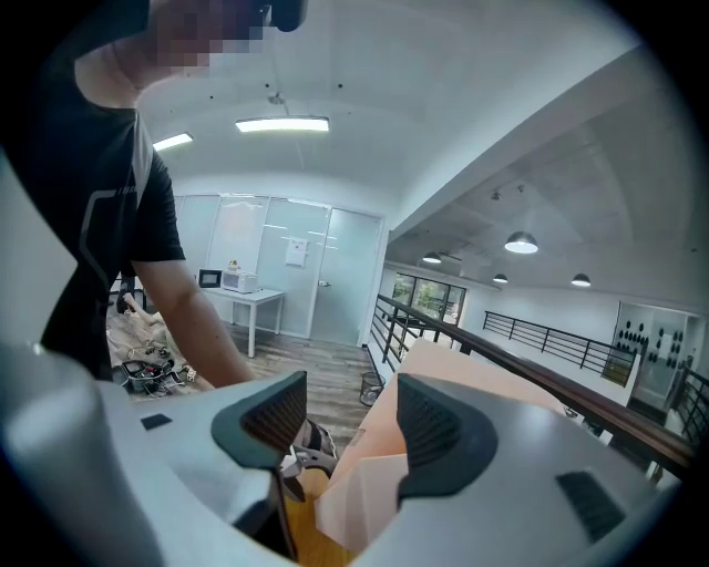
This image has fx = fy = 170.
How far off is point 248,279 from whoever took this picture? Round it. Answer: about 201 cm
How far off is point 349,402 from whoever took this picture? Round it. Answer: about 145 cm
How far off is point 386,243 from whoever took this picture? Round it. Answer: about 276 cm
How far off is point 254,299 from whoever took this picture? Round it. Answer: about 178 cm
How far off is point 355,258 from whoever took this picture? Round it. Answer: about 282 cm
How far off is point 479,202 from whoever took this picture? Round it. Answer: about 285 cm
